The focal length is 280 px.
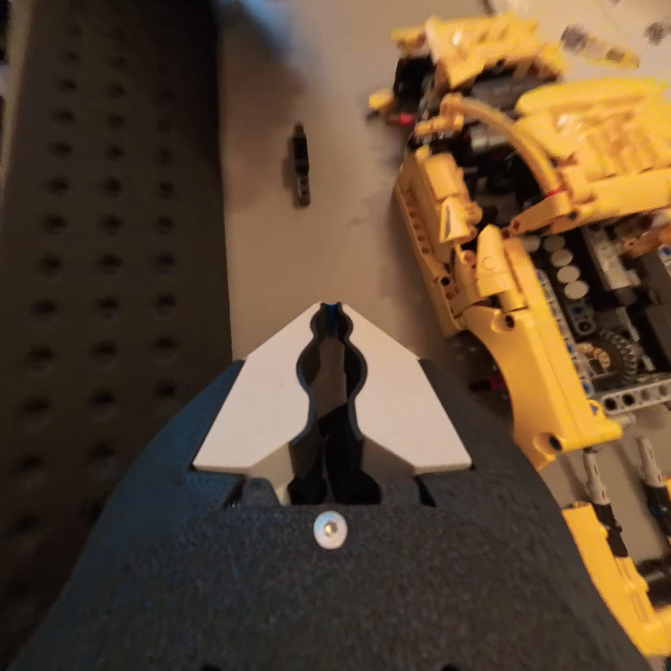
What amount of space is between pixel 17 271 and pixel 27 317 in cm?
2.3

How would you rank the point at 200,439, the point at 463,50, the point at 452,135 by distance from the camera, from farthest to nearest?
the point at 463,50
the point at 452,135
the point at 200,439

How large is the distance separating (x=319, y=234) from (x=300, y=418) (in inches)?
4.97

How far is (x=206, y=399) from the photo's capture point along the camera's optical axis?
0.264ft

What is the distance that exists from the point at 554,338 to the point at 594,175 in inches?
2.49

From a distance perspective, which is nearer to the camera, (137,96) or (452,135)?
(452,135)

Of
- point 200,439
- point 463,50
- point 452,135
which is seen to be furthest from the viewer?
point 463,50

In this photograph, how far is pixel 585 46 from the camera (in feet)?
0.69

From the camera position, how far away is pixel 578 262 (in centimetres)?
13.2

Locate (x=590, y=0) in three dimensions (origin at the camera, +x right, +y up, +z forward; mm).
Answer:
(205, 269, 226)

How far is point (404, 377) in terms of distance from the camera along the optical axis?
8.8 cm

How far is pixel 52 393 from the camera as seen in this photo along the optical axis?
116mm

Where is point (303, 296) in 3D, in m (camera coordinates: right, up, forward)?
(-0.018, 0.022, 0.160)

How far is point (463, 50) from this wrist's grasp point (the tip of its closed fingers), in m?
0.16

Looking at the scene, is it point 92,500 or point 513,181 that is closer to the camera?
point 92,500

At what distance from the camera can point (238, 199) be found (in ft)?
0.57

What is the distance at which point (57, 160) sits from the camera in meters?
0.14

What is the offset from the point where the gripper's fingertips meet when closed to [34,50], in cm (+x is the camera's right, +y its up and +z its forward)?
(-16.6, 14.2, 0.3)

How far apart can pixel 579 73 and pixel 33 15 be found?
1.131 ft

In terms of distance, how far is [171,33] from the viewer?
0.573 ft

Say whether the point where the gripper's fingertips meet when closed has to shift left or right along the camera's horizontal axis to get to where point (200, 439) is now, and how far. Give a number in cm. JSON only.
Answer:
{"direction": "left", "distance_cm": 3.2}

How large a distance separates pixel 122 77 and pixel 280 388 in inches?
8.12

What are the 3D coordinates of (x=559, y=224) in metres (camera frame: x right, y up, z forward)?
(0.088, 0.044, 0.111)

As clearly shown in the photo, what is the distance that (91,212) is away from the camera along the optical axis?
0.14 m

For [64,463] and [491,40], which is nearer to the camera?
[64,463]

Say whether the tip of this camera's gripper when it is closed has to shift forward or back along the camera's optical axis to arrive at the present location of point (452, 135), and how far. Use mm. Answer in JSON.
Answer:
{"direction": "back", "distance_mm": 19}

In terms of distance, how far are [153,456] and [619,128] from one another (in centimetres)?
19.6
